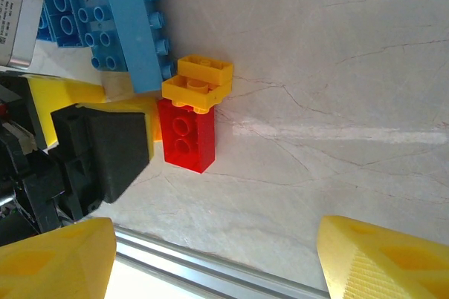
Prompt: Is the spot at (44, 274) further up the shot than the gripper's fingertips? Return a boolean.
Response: False.

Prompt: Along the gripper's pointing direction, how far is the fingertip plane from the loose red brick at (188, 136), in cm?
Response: It's 10.1 centimetres.

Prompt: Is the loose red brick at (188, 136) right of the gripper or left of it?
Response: Hmm, left.

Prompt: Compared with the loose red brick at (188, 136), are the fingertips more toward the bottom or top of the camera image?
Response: The fingertips are closer to the bottom edge than the loose red brick at (188, 136).

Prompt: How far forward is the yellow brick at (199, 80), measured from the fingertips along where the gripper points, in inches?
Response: Looks like 4.0 inches.

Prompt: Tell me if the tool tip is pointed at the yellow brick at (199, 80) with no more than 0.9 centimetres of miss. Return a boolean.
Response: false

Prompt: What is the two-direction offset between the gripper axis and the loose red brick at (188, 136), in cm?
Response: It's 1.7 centimetres to the left and 2.1 centimetres down in the gripper's frame.

